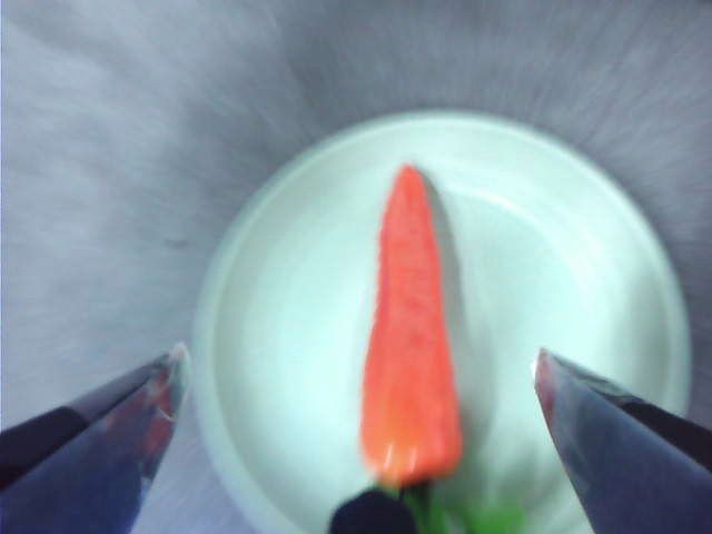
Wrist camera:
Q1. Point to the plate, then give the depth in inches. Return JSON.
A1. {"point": [288, 323], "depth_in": 10}

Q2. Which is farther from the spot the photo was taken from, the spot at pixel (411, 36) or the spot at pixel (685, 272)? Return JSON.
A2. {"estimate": "spot at pixel (411, 36)"}

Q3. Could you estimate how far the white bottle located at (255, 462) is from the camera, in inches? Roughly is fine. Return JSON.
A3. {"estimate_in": null}

